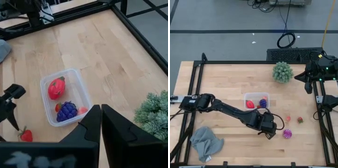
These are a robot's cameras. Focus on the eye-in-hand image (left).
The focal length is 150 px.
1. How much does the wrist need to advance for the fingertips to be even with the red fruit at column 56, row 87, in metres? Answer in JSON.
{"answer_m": 0.326}
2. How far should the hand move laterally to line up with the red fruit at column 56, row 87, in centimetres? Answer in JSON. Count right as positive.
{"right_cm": -9.7}
